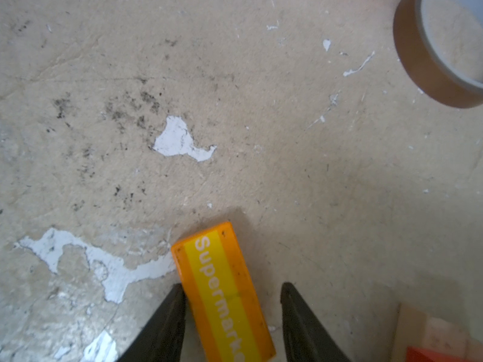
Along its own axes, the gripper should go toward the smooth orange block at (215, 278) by 0.6 centimetres to the left and 1.2 centimetres up.
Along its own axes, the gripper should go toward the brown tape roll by 14.4 centimetres to the right and 7.6 centimetres up.
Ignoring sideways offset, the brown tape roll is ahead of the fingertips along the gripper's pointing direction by 7.6 centimetres.
